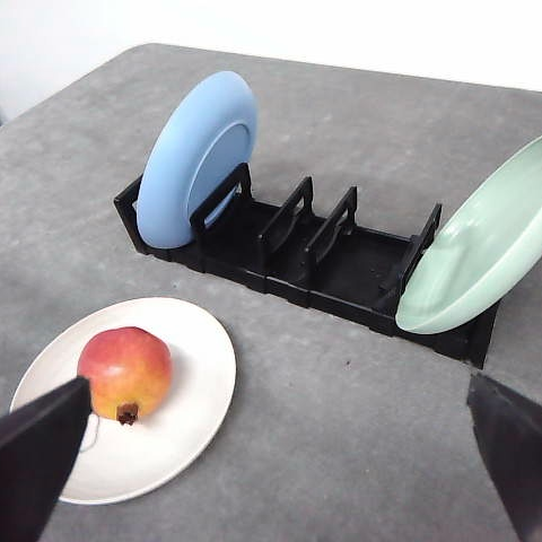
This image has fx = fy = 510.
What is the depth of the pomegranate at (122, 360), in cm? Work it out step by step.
Physical size ≈ 7.8 cm
Endpoints: (109, 330), (146, 415)
Size in pixels = √((146 − 109)² + (415 − 330)²) = 93 px
Distance = focal length × physical size / size in pixels = 510 × 7.8 / 93 = 42.8 cm
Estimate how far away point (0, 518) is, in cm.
8.1
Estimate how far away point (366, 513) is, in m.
0.37
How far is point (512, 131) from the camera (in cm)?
66.8
